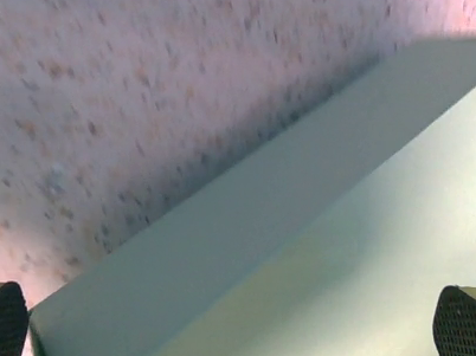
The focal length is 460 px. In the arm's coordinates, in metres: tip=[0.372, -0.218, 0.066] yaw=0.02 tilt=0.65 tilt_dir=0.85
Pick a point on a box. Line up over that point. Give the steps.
Box: at (276, 301)
Going straight down, the gripper lands at: (221, 302)
Offset right in the image ≈ 0.014 m
Offset up in the image ≈ -0.002 m
Image right, in the arm's axes = (cos(yaw), sin(yaw)) = (cos(0.02), sin(0.02)) = (1.000, 0.020)
Image up, in the arm's axes = (-sin(yaw), cos(yaw)) = (-0.020, 1.000)
Move = offset right * image right + offset up * image up = 0.014 * (1.000, 0.020) + (-0.002) * (-0.020, 1.000) = (0.014, -0.002) m
Target = tip + move = (0.372, -0.218) + (0.014, -0.002) = (0.386, -0.220) m
Length of the move = sqrt(0.014^2 + (-0.002)^2) = 0.014 m
Lined up before the move (within 0.02 m)? 0.014 < 0.02, so yes
